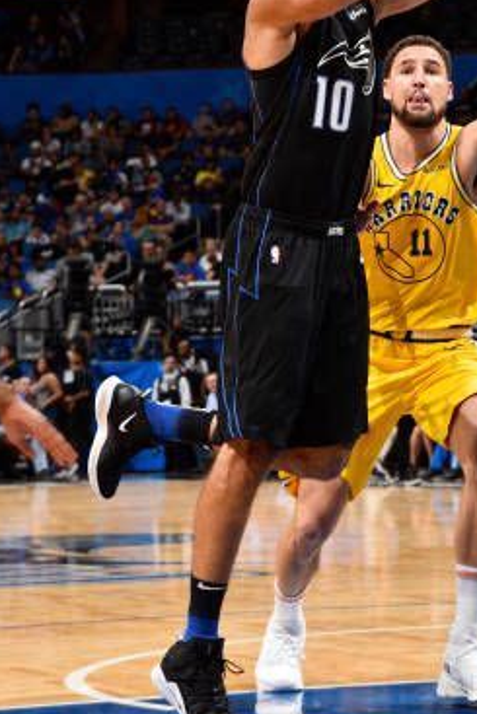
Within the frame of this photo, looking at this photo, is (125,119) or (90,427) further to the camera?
(125,119)

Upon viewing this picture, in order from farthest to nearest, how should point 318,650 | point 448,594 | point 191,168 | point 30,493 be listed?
1. point 191,168
2. point 30,493
3. point 448,594
4. point 318,650

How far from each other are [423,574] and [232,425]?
188 inches

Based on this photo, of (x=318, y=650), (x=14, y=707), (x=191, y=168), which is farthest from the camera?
(x=191, y=168)

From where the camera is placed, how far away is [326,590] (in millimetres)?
9174

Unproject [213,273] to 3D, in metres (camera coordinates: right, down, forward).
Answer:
(-0.32, -1.07, 24.86)

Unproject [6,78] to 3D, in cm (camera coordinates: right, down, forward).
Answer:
(-392, -472, 3305)

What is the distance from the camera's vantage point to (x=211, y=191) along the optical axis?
29063mm

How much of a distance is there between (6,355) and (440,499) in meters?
7.53

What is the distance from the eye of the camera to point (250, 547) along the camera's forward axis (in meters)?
12.0

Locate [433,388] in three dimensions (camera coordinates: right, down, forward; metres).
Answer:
(0.62, 0.10, 6.23)

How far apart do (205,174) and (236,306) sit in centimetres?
2413

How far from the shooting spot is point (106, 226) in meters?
28.1

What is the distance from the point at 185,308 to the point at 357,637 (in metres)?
16.6

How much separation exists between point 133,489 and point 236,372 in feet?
45.5

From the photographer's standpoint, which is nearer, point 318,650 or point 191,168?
point 318,650

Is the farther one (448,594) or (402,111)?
(448,594)

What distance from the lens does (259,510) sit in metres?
15.7

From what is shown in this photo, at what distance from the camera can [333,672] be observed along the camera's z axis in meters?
6.43

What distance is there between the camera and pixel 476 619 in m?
5.97

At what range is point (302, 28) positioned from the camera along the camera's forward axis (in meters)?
5.33

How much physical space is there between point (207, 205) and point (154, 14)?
7.71m

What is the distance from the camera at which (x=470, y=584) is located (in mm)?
6065
